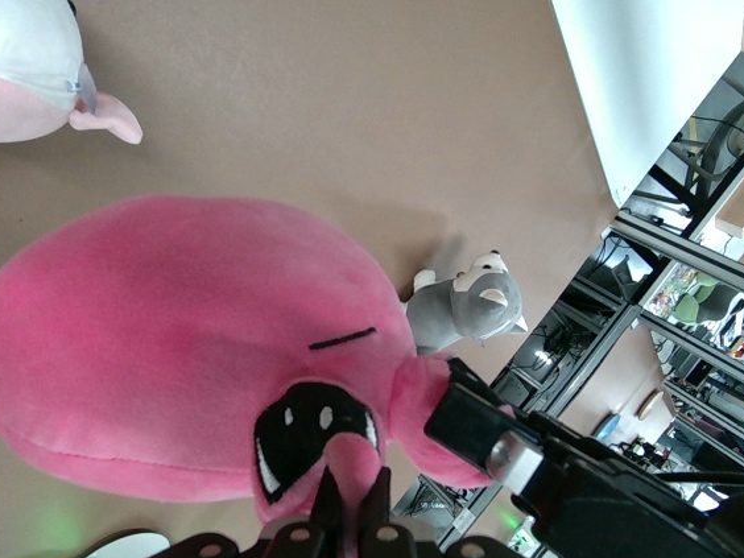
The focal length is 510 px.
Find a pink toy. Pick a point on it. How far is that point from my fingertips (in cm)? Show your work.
Where the fingertips would meet: pixel (355, 515), depth ≈ 16.4 cm
Pink toy: pixel (177, 348), depth ≈ 19.0 cm
Forward = object depth − fingertip depth = 19.0 − 16.4 = 2.6 cm
Right of the fingertips ≈ -6.8 cm
Down from the fingertips ≈ -5.2 cm
Straight-line distance = √(forward² + right² + down²) = √(2.6² + (-6.8)² + (-5.2)²) = 8.9 cm
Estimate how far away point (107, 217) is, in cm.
20.5
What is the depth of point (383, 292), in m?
0.228
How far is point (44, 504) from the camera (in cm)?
59.4
